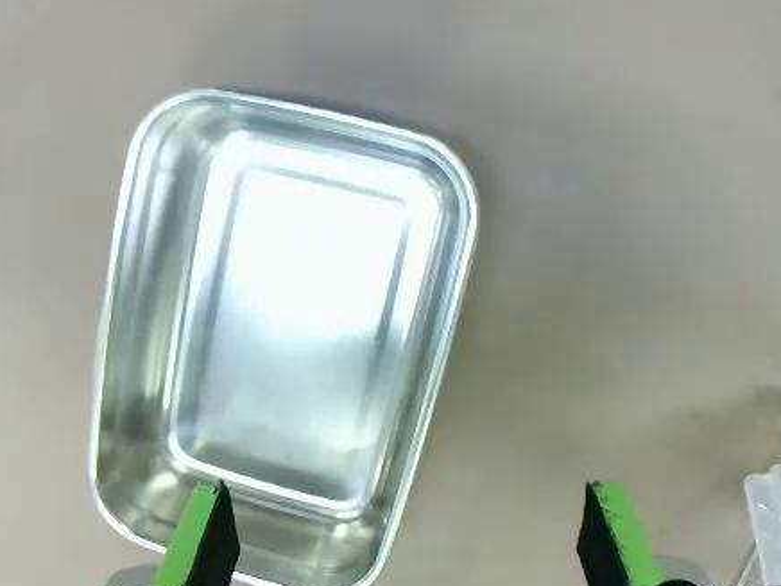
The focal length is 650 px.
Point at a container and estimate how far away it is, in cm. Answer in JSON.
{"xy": [291, 249], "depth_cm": 27.3}
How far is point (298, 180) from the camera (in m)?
0.267
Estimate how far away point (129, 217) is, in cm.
23.2
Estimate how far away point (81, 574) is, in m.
0.324
